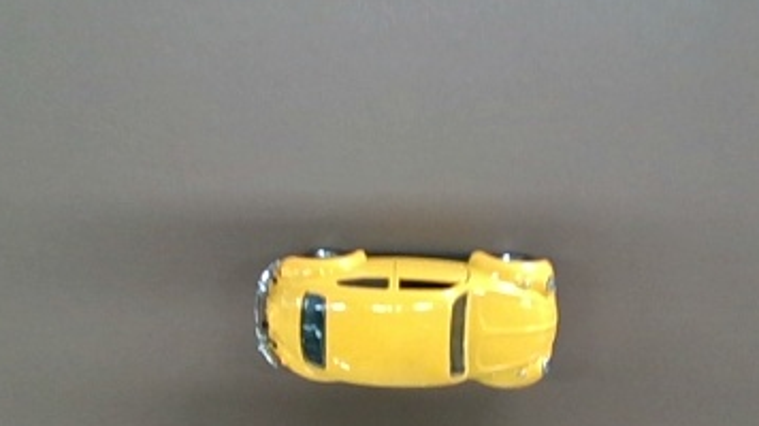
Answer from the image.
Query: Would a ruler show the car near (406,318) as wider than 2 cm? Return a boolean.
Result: true
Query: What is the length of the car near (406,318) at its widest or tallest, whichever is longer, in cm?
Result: Approximately 10.9 cm.
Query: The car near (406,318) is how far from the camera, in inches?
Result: About 11.0 in from the camera.
